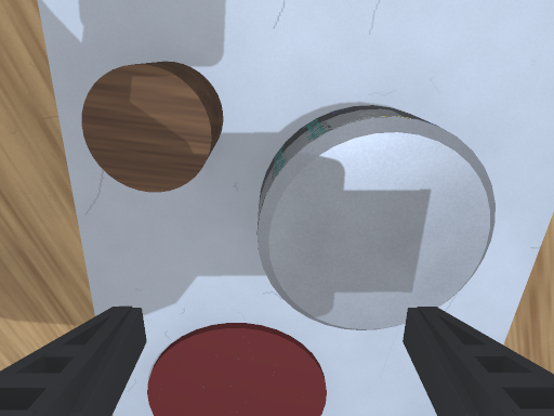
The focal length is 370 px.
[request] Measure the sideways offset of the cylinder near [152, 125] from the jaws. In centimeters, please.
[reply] left 3.8 cm
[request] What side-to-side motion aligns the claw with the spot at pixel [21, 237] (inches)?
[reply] left 4.5 in
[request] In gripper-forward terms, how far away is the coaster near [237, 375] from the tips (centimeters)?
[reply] 7.8 cm
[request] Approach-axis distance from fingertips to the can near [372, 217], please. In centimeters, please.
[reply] 4.3 cm
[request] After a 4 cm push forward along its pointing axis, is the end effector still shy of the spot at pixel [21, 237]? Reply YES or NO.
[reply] YES
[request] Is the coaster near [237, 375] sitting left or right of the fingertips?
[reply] left
